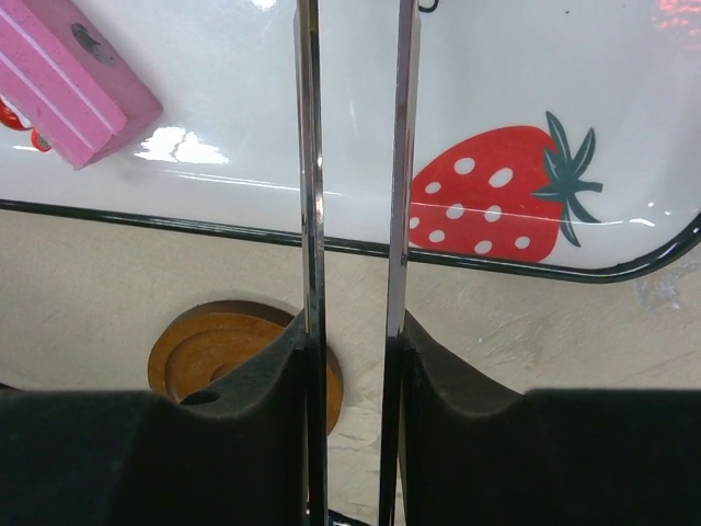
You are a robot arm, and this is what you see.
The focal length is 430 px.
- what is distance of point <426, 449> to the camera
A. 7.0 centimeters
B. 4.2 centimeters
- A.
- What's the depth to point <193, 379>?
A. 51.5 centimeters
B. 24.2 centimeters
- B.
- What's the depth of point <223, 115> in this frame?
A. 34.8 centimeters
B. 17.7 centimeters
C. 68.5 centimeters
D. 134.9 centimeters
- B.
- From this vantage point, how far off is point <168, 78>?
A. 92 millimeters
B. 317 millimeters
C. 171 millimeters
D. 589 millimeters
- C.
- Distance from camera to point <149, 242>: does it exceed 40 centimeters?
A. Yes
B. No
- B.
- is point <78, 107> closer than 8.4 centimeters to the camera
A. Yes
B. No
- B.
